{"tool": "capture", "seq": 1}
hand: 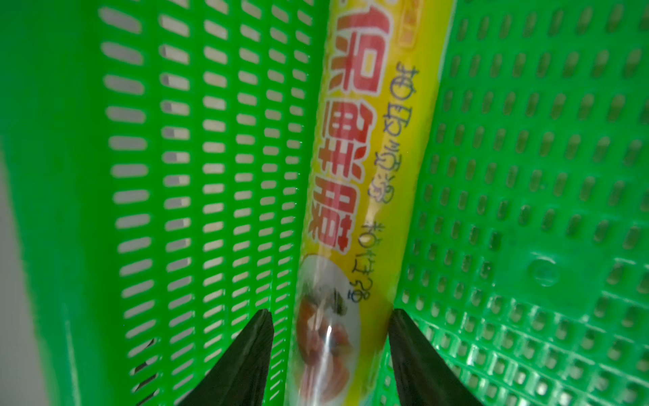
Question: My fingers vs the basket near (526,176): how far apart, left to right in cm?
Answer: Right 6.9 cm

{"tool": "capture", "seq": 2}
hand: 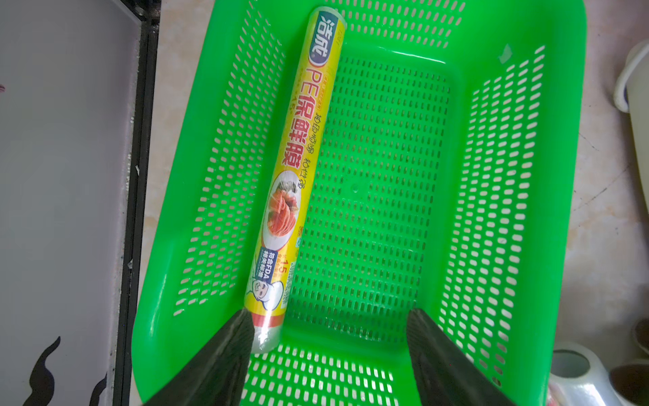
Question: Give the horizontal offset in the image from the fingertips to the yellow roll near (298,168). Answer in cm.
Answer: Left 2.6 cm

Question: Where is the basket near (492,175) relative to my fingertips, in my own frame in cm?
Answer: Right 13.9 cm; up 1.5 cm; forward 11.4 cm

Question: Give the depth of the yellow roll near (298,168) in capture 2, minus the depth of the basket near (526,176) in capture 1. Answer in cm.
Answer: 12.8 cm

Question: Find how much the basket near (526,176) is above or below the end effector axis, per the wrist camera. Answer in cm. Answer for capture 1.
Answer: Up 5.8 cm

